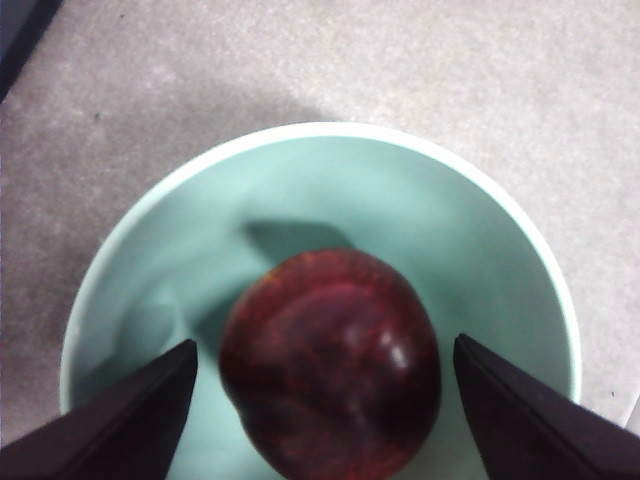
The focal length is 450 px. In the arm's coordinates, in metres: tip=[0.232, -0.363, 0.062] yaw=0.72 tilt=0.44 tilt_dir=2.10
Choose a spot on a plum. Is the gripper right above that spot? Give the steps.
Plum: pixel (330, 366)
Spot straight below the gripper: (331, 349)
Error right in the picture: about -0.002 m
Error up in the picture: about -0.001 m
Picture right, in the arm's axes = (cos(yaw), sin(yaw)) = (cos(0.72), sin(0.72)) = (0.752, 0.659)
Picture up, in the arm's axes = (-sin(yaw), cos(yaw)) = (-0.659, 0.752)
Move = error right * picture right + error up * picture up = -0.002 * (0.752, 0.659) + (-0.001) * (-0.659, 0.752) = (-0.001, -0.002) m
New position = tip + move = (0.232, -0.363) + (-0.001, -0.002) = (0.231, -0.365) m
Length of the move = sqrt((-0.001)^2 + (-0.002)^2) = 0.002 m
Lined up (within 0.02 m)? 0.002 < 0.02, so yes
